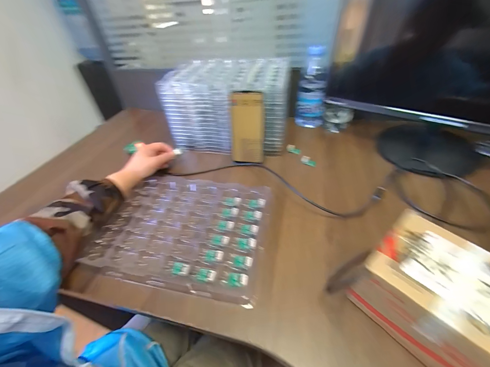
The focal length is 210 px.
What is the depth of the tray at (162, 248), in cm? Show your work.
Edge pixels: (77, 259), (251, 293)
True size ~ 31.1 cm
Size in pixels = sqrt((251 - 77)**2 + (293 - 259)**2) = 177 px
Depth = focal length * true size / size in pixels = 210 * 31.1 / 177 = 36.9 cm
